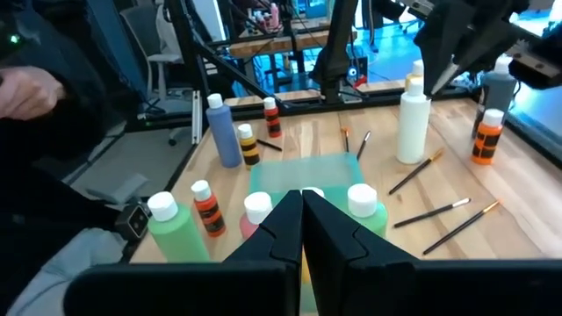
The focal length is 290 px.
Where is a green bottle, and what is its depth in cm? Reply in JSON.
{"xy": [367, 210], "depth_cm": 27.4}
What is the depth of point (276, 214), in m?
0.082
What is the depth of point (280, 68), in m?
3.170
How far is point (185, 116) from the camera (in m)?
0.878
